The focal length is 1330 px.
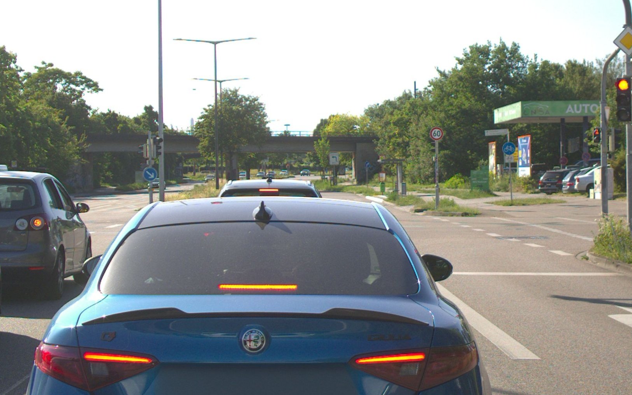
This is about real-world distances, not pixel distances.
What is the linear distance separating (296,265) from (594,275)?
1650 centimetres

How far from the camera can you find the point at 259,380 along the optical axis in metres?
4.61

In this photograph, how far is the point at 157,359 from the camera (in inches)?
181

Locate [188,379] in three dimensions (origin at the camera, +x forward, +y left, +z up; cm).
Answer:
(460, 44, -62)

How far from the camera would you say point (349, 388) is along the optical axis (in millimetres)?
4659

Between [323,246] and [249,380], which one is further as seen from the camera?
[323,246]

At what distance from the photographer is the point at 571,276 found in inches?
821

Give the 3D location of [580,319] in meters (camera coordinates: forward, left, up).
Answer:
(14.77, -2.92, -1.34)

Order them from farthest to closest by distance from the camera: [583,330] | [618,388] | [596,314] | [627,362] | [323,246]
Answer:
[596,314] → [583,330] → [627,362] → [618,388] → [323,246]

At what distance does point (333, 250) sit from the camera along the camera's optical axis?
5.16 m

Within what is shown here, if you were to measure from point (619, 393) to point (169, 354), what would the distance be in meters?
5.76

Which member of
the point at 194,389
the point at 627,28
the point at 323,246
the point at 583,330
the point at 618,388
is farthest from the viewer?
the point at 627,28

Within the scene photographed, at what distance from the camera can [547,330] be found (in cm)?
1361

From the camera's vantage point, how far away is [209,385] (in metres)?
4.61

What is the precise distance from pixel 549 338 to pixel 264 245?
323 inches

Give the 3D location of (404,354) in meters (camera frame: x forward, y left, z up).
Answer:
(4.64, -0.31, -0.54)

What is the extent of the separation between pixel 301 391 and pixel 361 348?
260 mm

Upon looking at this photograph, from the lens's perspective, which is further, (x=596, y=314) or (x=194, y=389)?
(x=596, y=314)

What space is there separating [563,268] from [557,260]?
2.11 meters

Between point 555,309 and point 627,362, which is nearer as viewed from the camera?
point 627,362

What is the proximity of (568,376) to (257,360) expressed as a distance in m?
6.39

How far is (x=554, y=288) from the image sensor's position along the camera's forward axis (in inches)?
735

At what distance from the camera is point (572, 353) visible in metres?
11.7
